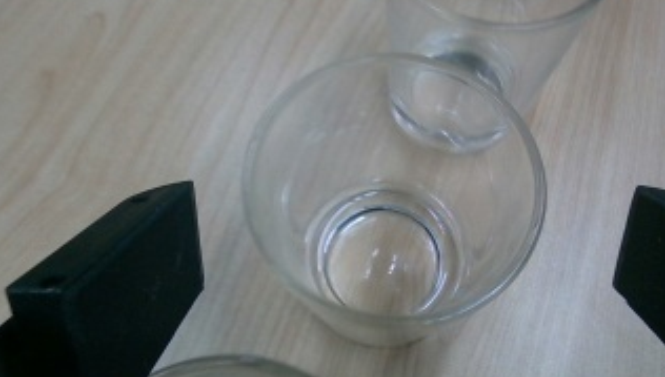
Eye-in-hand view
Operator: Tell me how far into the scene the surface at (270, 274) sits, measured from the camera.
A: 19 centimetres
B: 10 centimetres
Robot: A
Operator: Tell me how far into the scene the surface at (323, 93) sits, measured from the camera.
A: 22 centimetres
B: 13 centimetres
C: 8 centimetres
Robot: B
Operator: Tell me how far into the scene the surface at (556, 184) sits, measured from the camera.
A: 20 centimetres
B: 75 centimetres
C: 38 centimetres
Robot: A
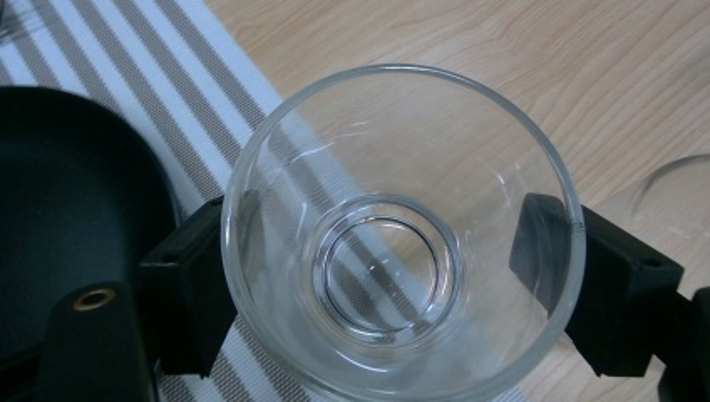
Operator: Tell me how far into the scene the surface at (91, 196) sits, measured from the camera.
A: 39 centimetres
B: 20 centimetres
Robot: B
Operator: Tell me how far into the scene the surface at (196, 64) sits, measured from the camera.
A: 6 centimetres
B: 23 centimetres
C: 11 centimetres
D: 47 centimetres
Robot: B
Operator: Tell me how far into the scene the surface at (190, 84) sits, measured from the camera.
A: 47 centimetres
B: 33 centimetres
C: 16 centimetres
D: 23 centimetres
Robot: D
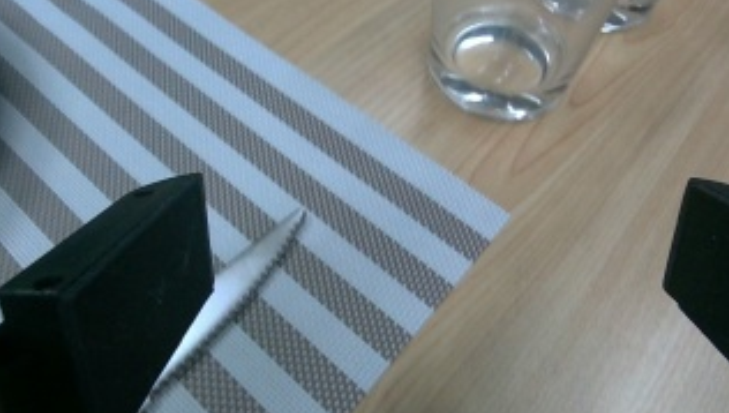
Operator: Tell me how far into the scene the surface at (277, 372) sits, measured from the camera.
A: 16 centimetres
B: 27 centimetres
C: 81 centimetres
D: 47 centimetres
Robot: A
Operator: Tell me how far into the scene the surface at (700, 38) sits, measured from the camera.
A: 24 centimetres
B: 13 centimetres
Robot: A
Operator: Tell me how far into the scene the surface at (121, 128) sits, measured from the camera.
A: 21 centimetres
B: 131 centimetres
C: 71 centimetres
D: 38 centimetres
Robot: A
